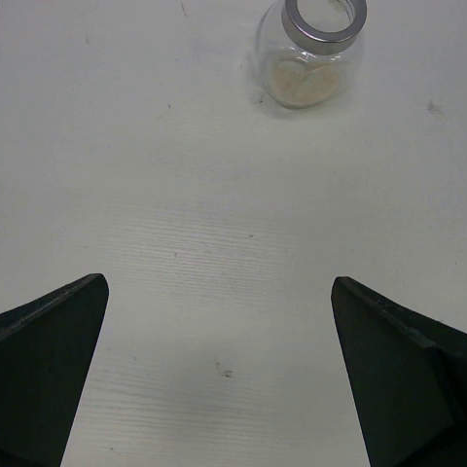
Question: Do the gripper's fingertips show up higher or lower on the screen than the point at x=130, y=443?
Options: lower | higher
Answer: higher

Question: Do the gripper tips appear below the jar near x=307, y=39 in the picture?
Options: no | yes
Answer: yes

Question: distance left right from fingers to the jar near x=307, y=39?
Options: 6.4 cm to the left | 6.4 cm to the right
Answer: 6.4 cm to the right

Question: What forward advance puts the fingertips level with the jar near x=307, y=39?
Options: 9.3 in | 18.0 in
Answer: 9.3 in

